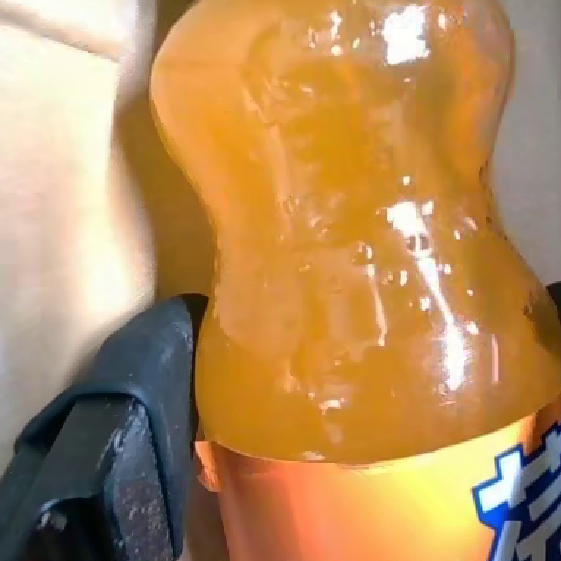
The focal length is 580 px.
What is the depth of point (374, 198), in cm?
7.7
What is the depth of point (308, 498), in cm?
7.1
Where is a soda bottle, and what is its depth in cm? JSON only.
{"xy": [383, 377], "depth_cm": 7.2}
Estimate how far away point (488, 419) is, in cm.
7.1
